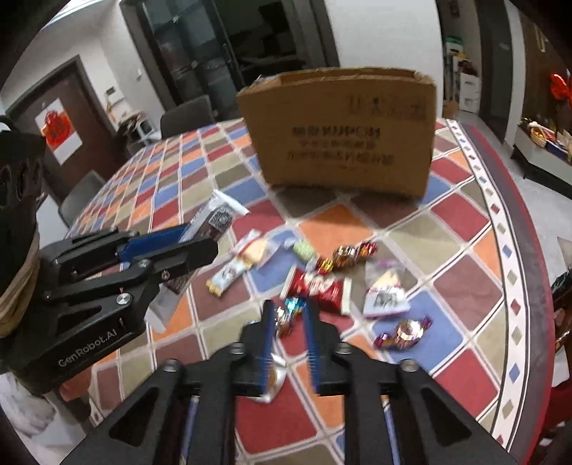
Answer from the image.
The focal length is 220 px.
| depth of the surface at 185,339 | 209 mm. |
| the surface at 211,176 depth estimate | 416 mm. |
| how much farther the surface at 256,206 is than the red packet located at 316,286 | 120 mm. |
